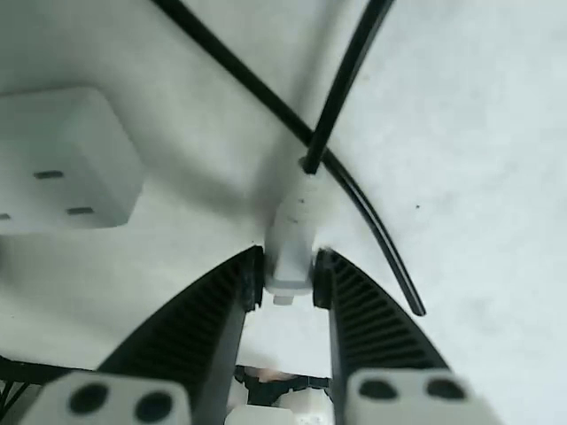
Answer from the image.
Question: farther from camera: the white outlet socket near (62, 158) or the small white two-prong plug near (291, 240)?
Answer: small white two-prong plug

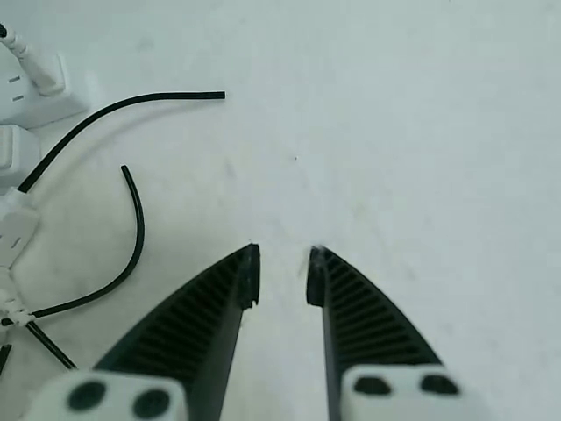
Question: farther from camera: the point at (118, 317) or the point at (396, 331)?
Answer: point at (118, 317)

